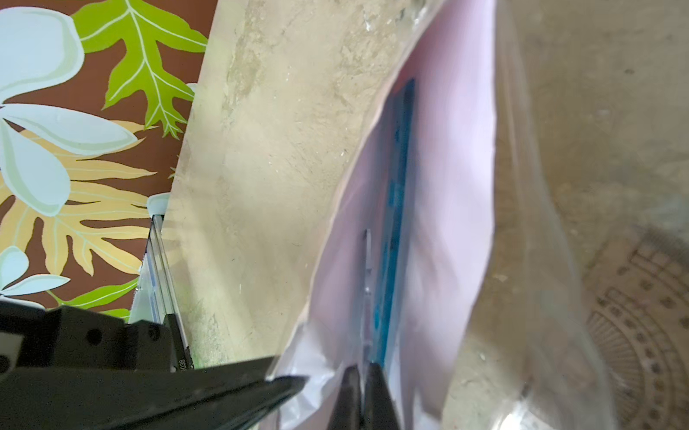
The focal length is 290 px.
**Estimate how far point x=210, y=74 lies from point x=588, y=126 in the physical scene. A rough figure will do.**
41 centimetres

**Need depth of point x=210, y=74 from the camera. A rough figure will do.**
39 centimetres

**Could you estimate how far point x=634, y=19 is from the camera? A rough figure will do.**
9 centimetres

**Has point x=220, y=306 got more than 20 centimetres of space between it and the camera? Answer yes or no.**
yes

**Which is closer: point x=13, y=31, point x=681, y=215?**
point x=681, y=215

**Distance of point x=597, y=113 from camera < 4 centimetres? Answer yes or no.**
no

